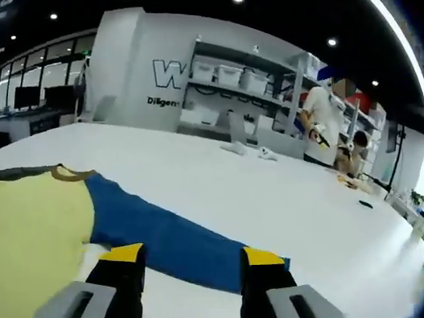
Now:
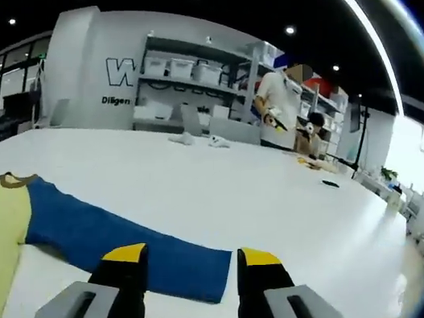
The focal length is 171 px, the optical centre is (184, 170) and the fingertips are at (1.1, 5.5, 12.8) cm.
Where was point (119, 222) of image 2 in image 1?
[188, 226]
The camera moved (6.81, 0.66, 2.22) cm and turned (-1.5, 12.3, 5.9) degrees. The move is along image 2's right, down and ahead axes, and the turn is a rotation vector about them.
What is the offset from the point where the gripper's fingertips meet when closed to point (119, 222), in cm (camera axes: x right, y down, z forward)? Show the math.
Same point in image 1: (188, 226)
Lens distortion: too large to triangulate
Depth by eye ~ 25.3 cm
Right of the camera ~ -10.5 cm
Down from the camera ~ 8.4 cm
From the fingertips = (right, down, depth) - fingertips = (-10.5, 8.4, 25.3) - (1.1, 5.5, 12.8) = (-11.6, 2.9, 12.5) cm
Between the fingers? no
